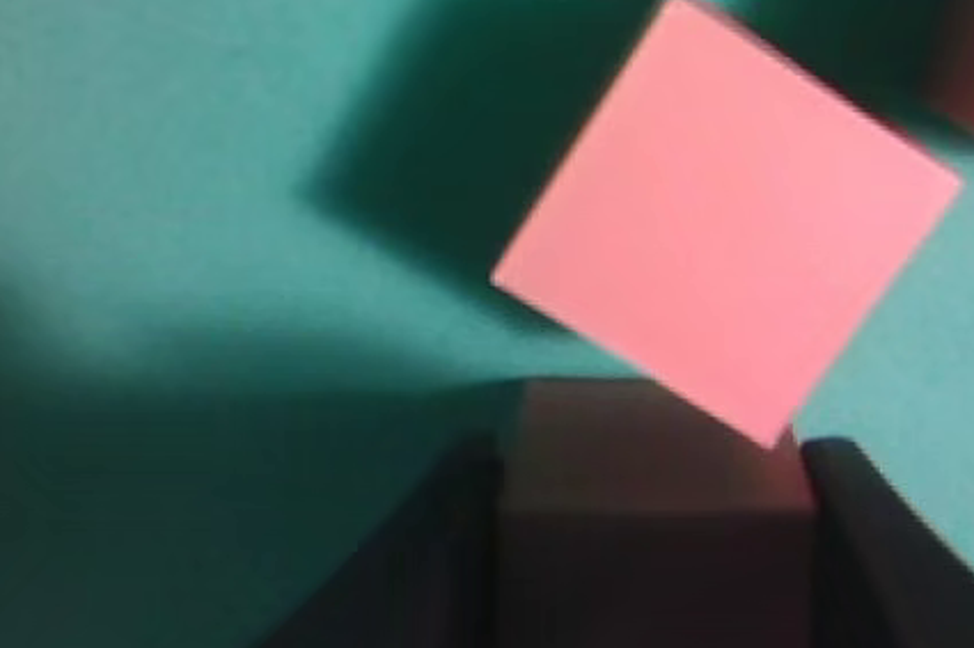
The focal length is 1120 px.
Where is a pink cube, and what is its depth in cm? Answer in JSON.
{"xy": [725, 211], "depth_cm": 9.9}
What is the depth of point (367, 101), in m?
0.13
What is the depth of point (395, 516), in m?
0.10
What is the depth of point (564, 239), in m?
0.10
